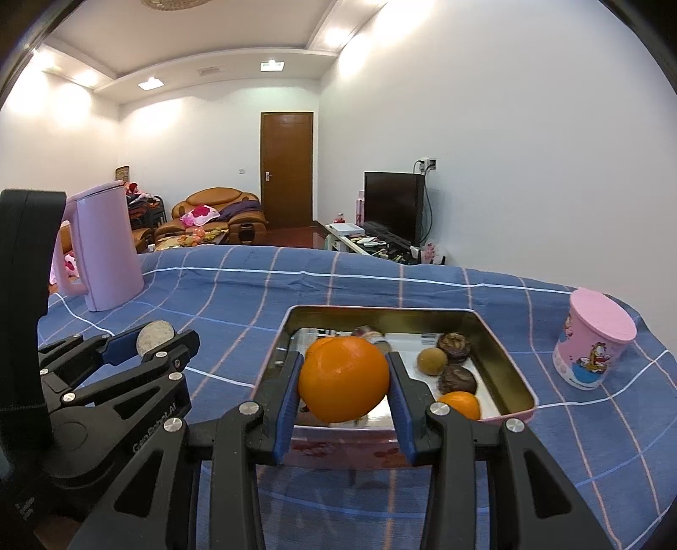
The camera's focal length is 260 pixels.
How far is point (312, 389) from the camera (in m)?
0.097
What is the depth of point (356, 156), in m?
2.518
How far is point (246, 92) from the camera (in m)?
3.117
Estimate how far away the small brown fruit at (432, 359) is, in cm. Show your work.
Real size ~ 2.8 cm
Edge pixels: (422, 373), (440, 349)
Apparent size = sqrt((440 - 422)**2 + (373 - 349)**2) = 30 px
Depth = focal length * real size / apparent size = 260 * 2.8 / 30 = 24.3 cm
